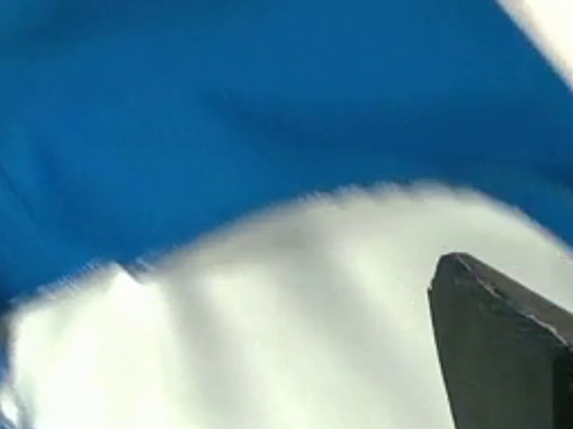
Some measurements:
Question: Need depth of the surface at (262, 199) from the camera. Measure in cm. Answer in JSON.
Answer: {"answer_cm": 26.7}

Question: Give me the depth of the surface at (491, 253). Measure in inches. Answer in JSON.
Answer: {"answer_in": 11.2}

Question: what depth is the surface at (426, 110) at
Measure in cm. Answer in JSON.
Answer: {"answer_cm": 26.7}

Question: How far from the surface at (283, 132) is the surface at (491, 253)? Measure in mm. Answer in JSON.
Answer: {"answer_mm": 76}

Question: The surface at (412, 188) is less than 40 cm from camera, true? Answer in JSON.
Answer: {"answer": true}

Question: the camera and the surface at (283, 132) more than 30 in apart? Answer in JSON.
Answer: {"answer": false}

